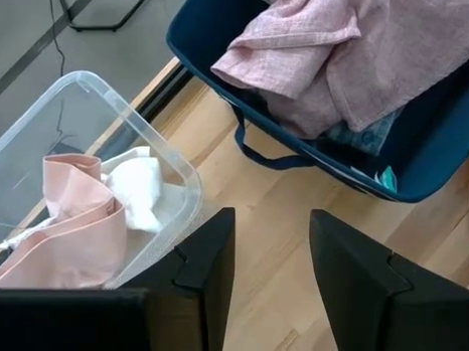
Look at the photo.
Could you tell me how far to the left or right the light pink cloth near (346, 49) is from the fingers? right by 81 millimeters
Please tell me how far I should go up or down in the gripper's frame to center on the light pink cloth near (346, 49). up by 60 millimeters
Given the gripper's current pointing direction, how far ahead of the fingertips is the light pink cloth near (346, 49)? 210 millimeters
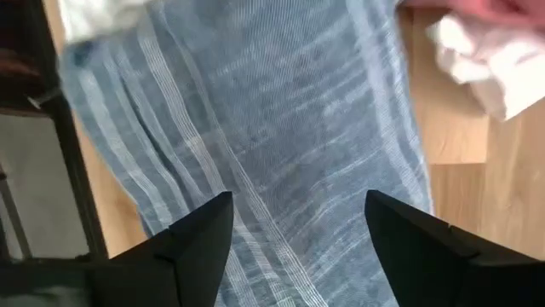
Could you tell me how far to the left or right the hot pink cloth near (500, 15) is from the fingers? right by 103 millimeters
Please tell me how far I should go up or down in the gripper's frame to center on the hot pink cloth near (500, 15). up by 73 millimeters
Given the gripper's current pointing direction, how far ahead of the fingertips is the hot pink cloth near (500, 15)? 61 millimeters
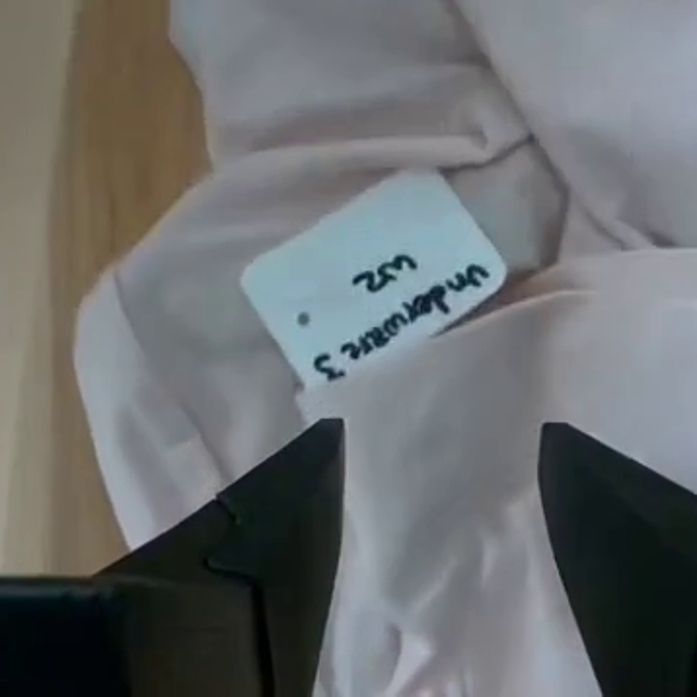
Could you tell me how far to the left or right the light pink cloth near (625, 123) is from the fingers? right by 41 millimeters
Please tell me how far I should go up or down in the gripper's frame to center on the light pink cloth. up by 55 millimeters
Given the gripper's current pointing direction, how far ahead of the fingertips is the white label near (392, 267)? 38 millimeters
